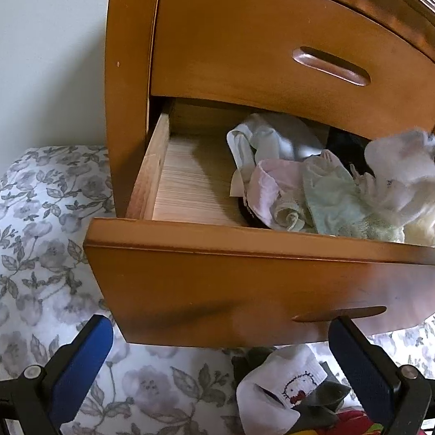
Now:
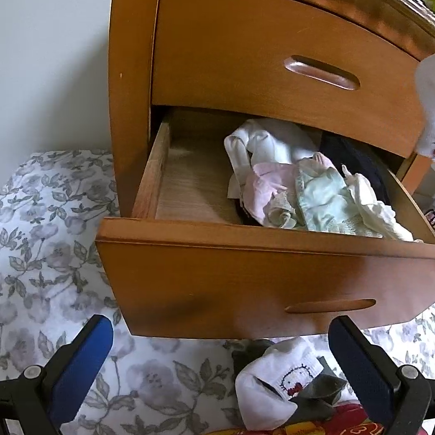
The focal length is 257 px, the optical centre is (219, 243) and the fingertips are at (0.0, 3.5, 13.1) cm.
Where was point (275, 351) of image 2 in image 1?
[278, 358]
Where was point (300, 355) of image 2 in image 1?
[303, 362]
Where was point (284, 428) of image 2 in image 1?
out of view
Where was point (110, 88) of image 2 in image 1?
[106, 78]
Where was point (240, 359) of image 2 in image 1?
[240, 365]
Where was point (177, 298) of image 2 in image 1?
[176, 305]
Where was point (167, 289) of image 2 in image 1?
[166, 296]
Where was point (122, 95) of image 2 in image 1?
[119, 86]
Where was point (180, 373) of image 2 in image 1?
[177, 380]
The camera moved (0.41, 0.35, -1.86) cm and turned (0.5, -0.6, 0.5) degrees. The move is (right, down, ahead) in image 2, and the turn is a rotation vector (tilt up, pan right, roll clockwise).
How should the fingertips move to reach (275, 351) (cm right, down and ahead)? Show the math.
Same point in image 1: (278, 358)
Lens distortion: too large to triangulate
Depth ≈ 29.9 cm
Right of the camera ≈ 7.2 cm
Down from the camera ≈ 13.7 cm
Offset = (right, down, depth) − fingertips = (7.2, 13.7, 29.9) − (0.0, 3.5, 13.1) = (7.2, 10.2, 16.8) cm
Between the fingers? no
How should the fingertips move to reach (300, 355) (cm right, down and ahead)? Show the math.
Same point in image 1: (303, 362)
Lens distortion: too large to triangulate
Depth ≈ 29.6 cm
Right of the camera ≈ 10.4 cm
Down from the camera ≈ 14.3 cm
Offset = (right, down, depth) − fingertips = (10.4, 14.3, 29.6) − (0.0, 3.5, 13.1) = (10.4, 10.8, 16.5) cm
Between the fingers? no
